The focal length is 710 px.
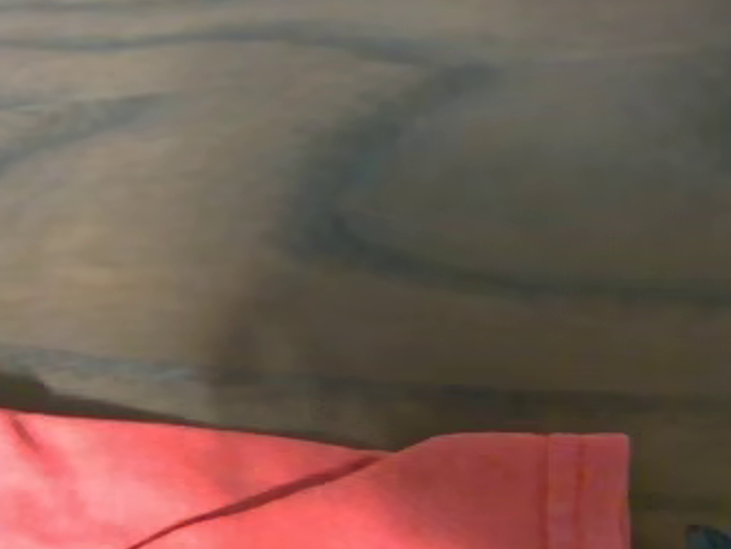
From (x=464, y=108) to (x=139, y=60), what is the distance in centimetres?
7.5

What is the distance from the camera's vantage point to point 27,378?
151 mm

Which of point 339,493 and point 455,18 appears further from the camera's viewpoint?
point 455,18

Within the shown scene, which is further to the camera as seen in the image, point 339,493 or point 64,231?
point 64,231

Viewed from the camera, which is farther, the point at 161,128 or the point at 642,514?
the point at 161,128

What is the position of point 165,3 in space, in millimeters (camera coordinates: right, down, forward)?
(-47, -63, 167)

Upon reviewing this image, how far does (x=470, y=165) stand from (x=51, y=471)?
0.351 ft

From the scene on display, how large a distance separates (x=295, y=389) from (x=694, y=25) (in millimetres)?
107

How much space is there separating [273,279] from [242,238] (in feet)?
0.038

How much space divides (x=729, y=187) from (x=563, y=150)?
3.1 centimetres

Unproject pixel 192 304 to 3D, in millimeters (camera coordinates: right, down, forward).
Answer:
(-37, 6, 149)

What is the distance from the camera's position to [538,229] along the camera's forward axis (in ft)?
0.467

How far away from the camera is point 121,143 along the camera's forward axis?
16.0cm

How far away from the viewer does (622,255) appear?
0.139m

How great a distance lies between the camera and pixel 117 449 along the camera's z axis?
14.3 centimetres

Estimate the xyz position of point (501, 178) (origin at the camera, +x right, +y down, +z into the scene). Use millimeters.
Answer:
(27, -19, 146)

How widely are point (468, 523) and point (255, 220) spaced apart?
74mm

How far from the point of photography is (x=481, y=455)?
0.434ft

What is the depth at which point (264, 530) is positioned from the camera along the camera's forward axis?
0.443 feet

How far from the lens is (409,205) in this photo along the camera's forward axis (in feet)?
0.483

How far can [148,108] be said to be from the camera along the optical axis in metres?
0.161
